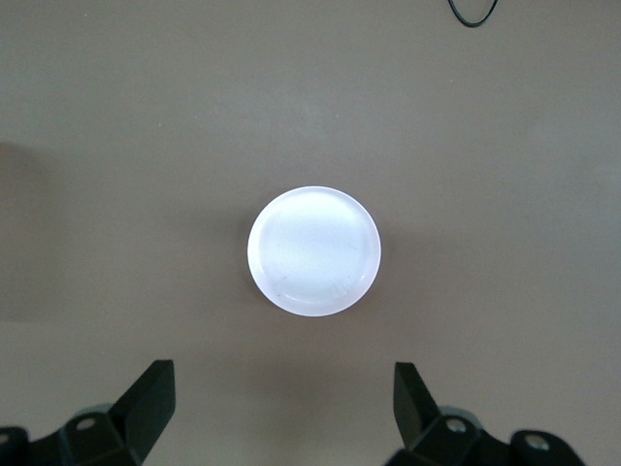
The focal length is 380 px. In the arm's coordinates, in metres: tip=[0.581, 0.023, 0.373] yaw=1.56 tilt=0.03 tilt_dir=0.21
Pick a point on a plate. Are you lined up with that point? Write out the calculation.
Plate: pixel (313, 242)
Going straight down, the gripper lands at: (300, 238)
Offset right in the picture ≈ 0.018 m
Offset up in the picture ≈ -0.005 m
Picture right, in the arm's axes = (cos(yaw), sin(yaw)) = (cos(1.56), sin(1.56)) = (0.011, 1.000)
Picture up, in the arm's axes = (-sin(yaw), cos(yaw)) = (-1.000, 0.011)
Move = offset right × picture right + offset up × picture up = 0.018 × (0.011, 1.000) + (-0.005) × (-1.000, 0.011) = (0.005, 0.018) m
Goal = tip + move = (0.581, 0.023) + (0.005, 0.018) = (0.586, 0.041) m
Distance to move = √(0.005² + 0.018²) = 0.019 m
Lined up (within 0.02 m)? 0.019 < 0.02, so yes
